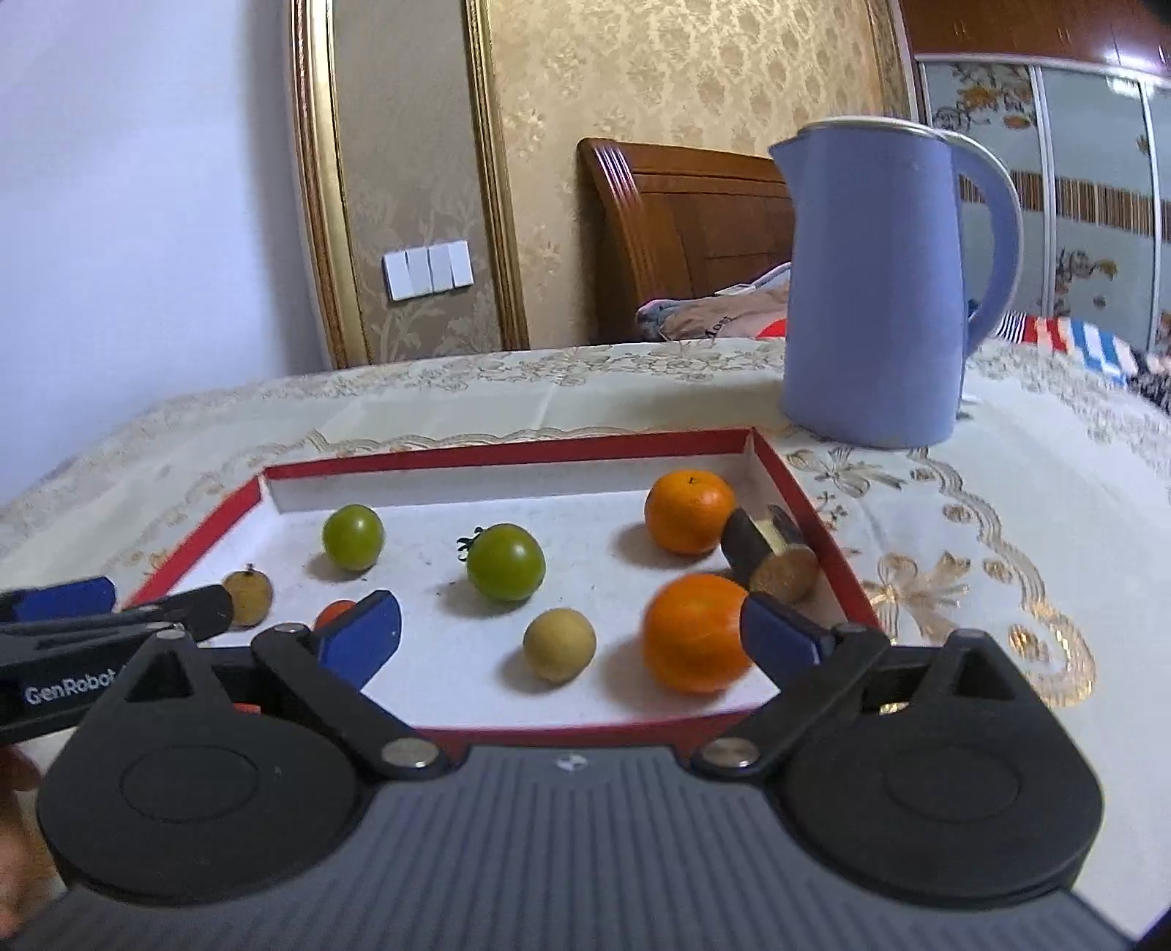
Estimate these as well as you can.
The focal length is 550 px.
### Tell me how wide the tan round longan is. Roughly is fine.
3 centimeters.

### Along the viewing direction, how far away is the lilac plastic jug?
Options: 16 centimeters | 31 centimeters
31 centimeters

